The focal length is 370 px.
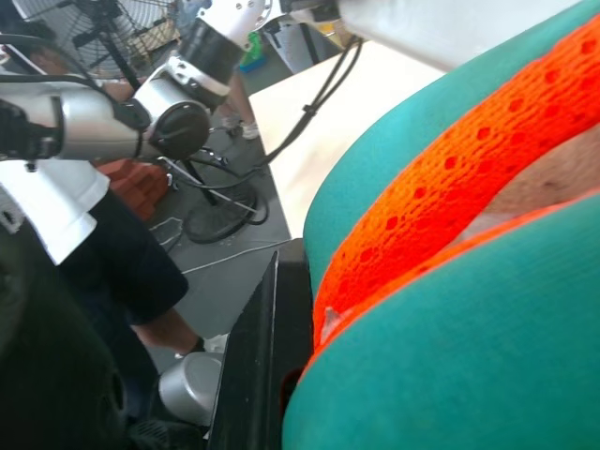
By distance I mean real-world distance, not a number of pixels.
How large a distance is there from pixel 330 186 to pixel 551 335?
4.3 centimetres

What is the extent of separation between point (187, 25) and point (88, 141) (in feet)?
0.434

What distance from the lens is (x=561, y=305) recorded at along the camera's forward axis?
0.046 metres

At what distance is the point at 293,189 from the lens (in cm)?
44.6

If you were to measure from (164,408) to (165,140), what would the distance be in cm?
29.8

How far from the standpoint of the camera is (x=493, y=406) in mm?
46

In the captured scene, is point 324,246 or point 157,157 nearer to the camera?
point 324,246

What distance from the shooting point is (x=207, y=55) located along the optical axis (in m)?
0.328

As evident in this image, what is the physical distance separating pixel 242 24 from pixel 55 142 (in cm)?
18.4

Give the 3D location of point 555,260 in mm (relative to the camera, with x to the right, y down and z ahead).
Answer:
(33, 4, 46)

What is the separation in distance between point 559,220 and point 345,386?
3.6 cm

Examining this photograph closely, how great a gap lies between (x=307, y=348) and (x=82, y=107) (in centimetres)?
31.6

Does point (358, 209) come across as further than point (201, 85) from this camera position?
No

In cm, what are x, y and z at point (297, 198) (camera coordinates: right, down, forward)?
(0.3, -3.1, 43.1)

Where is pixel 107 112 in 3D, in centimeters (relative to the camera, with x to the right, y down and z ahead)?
(-15.9, -9.5, 31.1)

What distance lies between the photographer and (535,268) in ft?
0.152

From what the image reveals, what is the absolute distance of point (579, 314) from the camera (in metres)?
0.045

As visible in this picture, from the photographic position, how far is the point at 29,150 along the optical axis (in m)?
0.280

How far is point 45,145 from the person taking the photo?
0.287 m

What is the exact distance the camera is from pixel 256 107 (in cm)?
66.8
